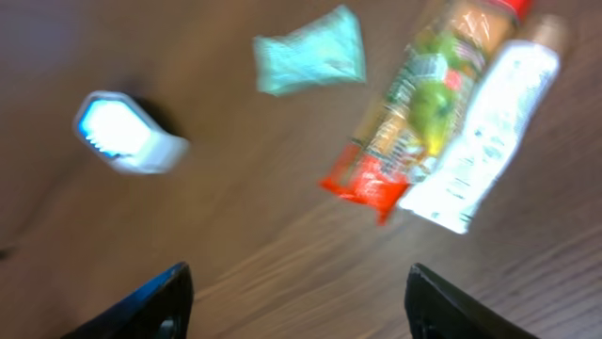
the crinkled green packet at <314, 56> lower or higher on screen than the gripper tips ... higher
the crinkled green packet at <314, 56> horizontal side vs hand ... right
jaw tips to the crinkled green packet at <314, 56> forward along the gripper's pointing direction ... 33.9 centimeters
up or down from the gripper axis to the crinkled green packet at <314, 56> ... up
